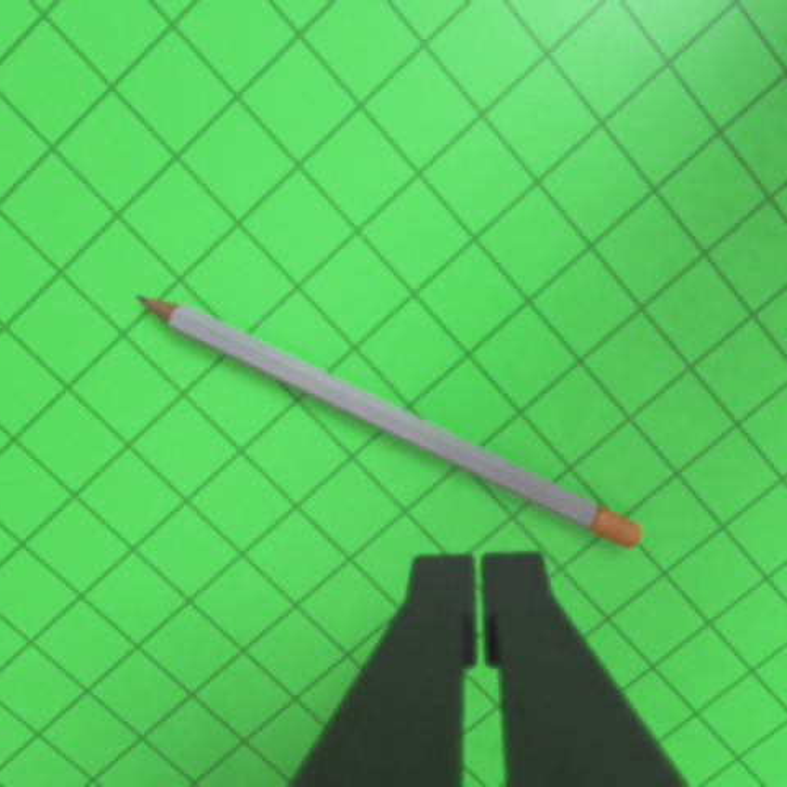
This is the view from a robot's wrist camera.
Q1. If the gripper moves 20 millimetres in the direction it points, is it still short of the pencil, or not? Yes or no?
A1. yes

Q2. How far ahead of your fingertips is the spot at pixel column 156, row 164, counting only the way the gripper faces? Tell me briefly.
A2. About 58 millimetres along the axis.

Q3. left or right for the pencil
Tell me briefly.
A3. Left, judging by the image.

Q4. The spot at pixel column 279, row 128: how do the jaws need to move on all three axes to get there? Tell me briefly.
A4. That's 45 millimetres left, 82 millimetres up and 58 millimetres forward.

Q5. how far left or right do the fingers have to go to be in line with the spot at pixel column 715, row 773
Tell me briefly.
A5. 69 millimetres right, approximately.

